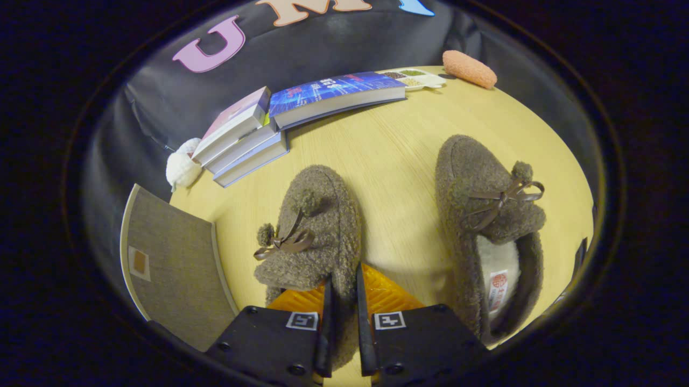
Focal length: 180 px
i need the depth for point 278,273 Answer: about 102 millimeters
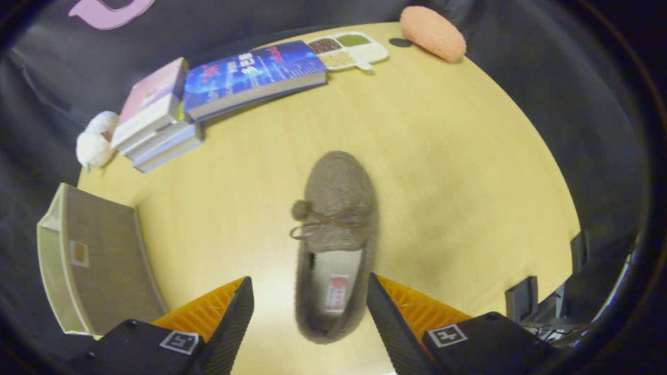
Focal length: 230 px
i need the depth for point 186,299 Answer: about 262 millimeters
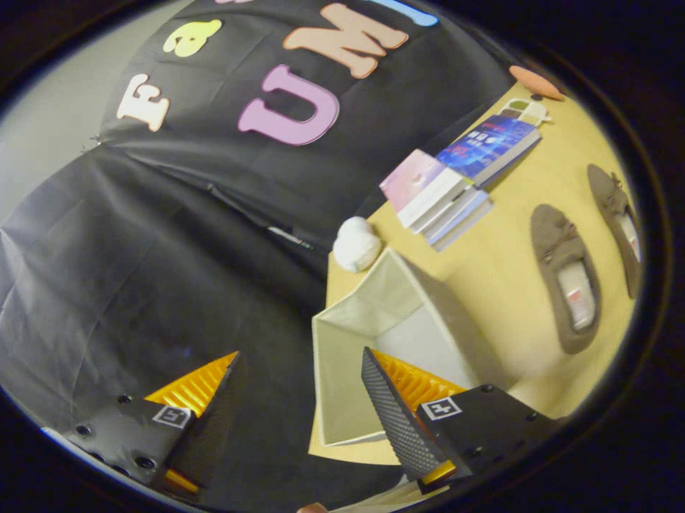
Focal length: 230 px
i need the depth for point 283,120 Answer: about 646 millimeters
